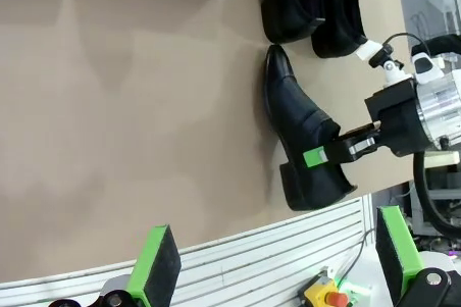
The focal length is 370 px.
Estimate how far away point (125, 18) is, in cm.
45.9
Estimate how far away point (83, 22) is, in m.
0.416
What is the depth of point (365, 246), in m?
0.991
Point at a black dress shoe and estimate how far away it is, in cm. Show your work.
Position in the image: (304, 128)
Opposite edges: (281, 47), (324, 206)
Size in pixels = sqrt((324 - 281)^2 + (206 - 47)^2) = 165 px
True size ≈ 26.2 cm
Depth = focal length * true size / size in pixels = 370 * 26.2 / 165 = 58.8 cm
